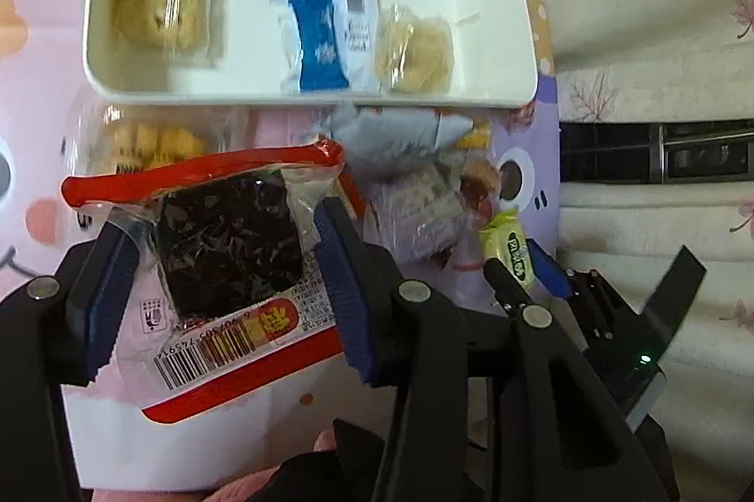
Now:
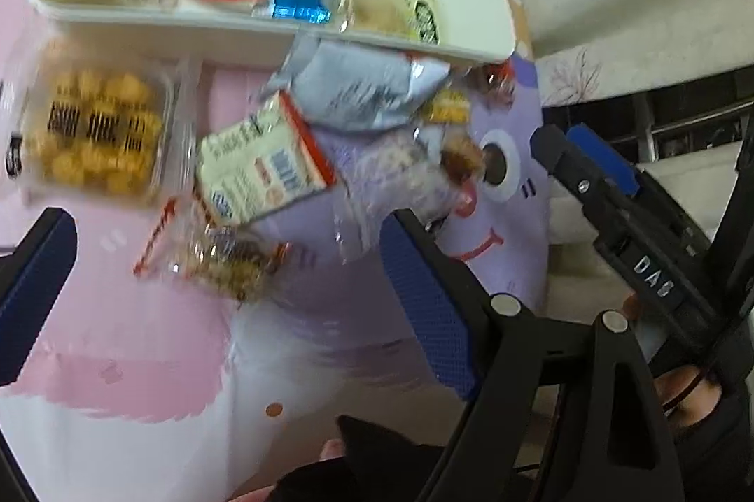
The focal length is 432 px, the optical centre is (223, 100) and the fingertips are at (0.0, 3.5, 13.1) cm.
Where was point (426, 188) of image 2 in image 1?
[445, 219]
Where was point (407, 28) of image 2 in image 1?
[438, 66]
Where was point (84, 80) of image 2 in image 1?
[141, 136]
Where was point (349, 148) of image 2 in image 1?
[380, 184]
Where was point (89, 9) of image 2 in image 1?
[146, 94]
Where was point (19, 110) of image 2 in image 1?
[85, 166]
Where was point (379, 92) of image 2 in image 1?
[410, 147]
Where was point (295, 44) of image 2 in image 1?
[336, 110]
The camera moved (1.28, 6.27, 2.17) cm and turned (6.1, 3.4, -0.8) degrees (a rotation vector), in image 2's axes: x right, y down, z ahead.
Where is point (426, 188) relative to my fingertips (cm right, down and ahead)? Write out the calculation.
In image 1: (445, 219)
Lens distortion: too large to triangulate
Depth ≈ 26.1 cm
Right of the camera ≈ 13.5 cm
Down from the camera ≈ 5.9 cm
From the fingertips = (right, down, depth) − fingertips = (13.5, 5.9, 26.1) − (0.0, 3.5, 13.1) = (13.5, 2.4, 13.0) cm
If I closed now, would that point be between the fingertips? no
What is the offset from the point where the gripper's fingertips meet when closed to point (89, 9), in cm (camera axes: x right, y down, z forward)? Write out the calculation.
In image 1: (146, 94)
Lens distortion: small
Corrected for the turn = (146, 94) rotated by (-6.1, -3.4, 0.8) degrees = (119, 139)
Disparity in y = 139 − 9 = 130 px
Pixels from centre = 139 − 100 = 39 px
Depth = (focal length × move down − pixels from centre × move ahead) ÷ disparity = (432 × 6.27 − 39 × 2.17) ÷ 130 = (2708.64 − 84.63) ÷ 130 = 2624.01 ÷ 130 = 20.2 cm
Right of the camera ≈ -6.6 cm
Down from the camera ≈ -4.5 cm
From the fingertips = (right, down, depth) − fingertips = (-6.6, -4.5, 20.2) − (0.0, 3.5, 13.1) = (-6.6, -8.0, 7.1) cm
If I closed now, would that point be between the fingertips? no
